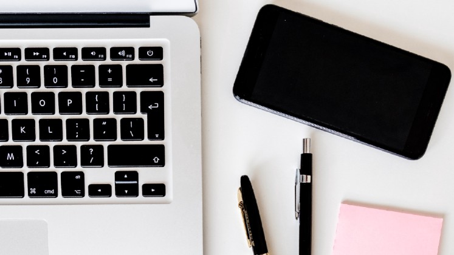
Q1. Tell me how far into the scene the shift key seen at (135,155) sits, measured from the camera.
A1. 45.0 centimetres

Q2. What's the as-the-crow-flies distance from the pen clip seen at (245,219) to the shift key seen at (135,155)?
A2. 9.0 centimetres

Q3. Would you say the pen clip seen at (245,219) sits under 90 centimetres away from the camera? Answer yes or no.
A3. Yes

